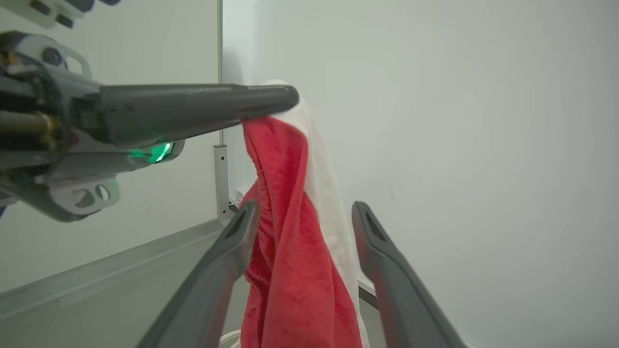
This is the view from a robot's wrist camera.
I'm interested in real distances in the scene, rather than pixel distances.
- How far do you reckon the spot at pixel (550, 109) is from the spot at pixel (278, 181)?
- 52.1 centimeters.
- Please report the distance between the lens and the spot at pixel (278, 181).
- 10.5 centimeters.
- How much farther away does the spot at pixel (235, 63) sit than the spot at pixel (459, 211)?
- 42.3 centimeters.
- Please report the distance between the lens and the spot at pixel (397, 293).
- 6.6 centimeters.
